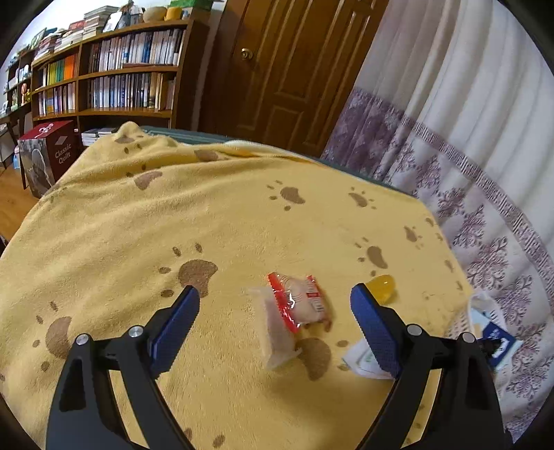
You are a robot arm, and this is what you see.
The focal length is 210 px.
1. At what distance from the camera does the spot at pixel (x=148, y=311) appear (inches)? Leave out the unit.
6.3
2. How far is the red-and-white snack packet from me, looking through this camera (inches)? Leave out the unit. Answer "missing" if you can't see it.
7.0
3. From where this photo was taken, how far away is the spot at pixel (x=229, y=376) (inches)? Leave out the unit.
5.7
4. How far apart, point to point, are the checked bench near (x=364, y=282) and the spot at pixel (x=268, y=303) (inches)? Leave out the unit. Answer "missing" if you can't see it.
missing
